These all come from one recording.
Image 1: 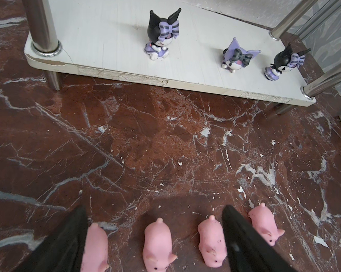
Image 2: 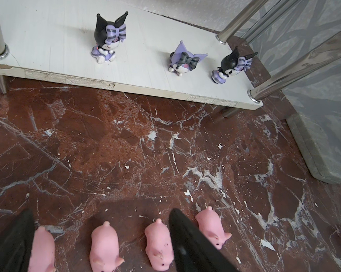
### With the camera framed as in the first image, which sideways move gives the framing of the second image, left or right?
Right

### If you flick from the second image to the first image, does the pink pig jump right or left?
Right

